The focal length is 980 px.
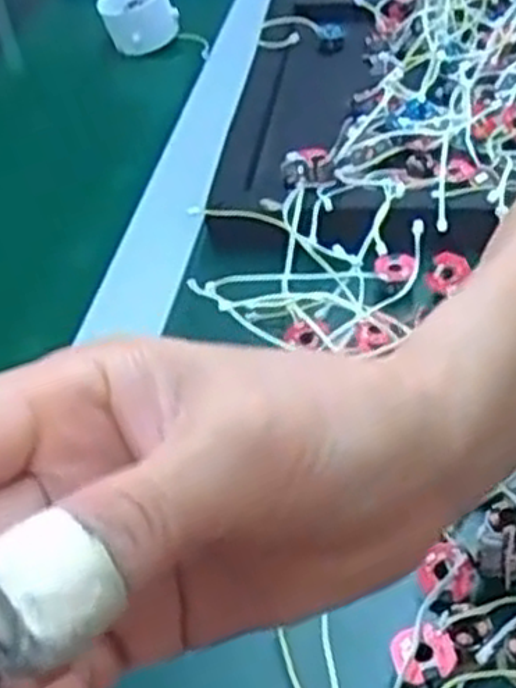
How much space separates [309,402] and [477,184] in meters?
0.334

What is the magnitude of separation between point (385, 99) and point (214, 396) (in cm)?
41.5

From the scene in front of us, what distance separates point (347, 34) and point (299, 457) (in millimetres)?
537

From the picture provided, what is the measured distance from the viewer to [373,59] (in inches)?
24.82

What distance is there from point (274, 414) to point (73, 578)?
0.046 meters

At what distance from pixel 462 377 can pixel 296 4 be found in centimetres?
52.3

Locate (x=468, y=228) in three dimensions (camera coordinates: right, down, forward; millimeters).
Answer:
(103, -57, 471)

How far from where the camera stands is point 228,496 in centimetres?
17.2

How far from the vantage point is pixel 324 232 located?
18.21 inches

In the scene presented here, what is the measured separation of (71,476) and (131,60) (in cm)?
60.4

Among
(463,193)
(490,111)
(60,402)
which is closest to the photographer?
(60,402)

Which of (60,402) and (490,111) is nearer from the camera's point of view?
(60,402)

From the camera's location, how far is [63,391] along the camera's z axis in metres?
0.191

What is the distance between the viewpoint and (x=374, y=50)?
63.9 cm

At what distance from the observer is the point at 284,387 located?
188 mm

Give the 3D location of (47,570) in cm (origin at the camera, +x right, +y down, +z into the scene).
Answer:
(-3.2, 3.5, 15.5)

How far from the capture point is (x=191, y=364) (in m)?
0.197

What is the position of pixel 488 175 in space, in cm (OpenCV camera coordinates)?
(11.9, -8.7, 49.2)

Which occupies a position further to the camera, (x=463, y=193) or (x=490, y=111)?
(x=490, y=111)

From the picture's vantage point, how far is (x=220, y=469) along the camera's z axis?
6.73 inches

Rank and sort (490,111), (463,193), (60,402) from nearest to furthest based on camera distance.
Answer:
(60,402) → (463,193) → (490,111)

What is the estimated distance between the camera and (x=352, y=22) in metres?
0.665
